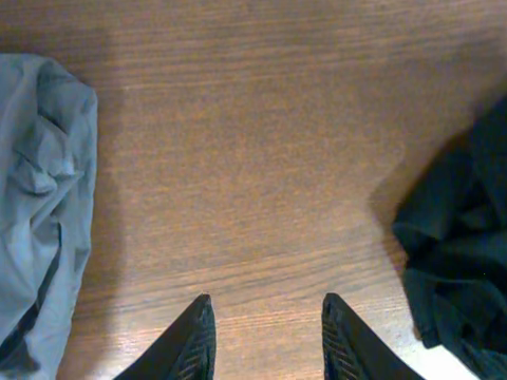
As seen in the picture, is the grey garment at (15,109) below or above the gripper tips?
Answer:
Above
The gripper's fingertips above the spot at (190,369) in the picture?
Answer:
Yes
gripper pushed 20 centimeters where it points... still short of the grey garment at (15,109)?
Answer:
No
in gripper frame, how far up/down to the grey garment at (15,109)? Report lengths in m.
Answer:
0.027 meters up
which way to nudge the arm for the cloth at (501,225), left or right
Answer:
Right
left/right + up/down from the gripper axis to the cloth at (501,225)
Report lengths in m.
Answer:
0.152 meters right, 0.046 meters down
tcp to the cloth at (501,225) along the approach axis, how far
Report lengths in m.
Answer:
About 0.120 meters
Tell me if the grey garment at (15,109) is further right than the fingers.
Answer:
No
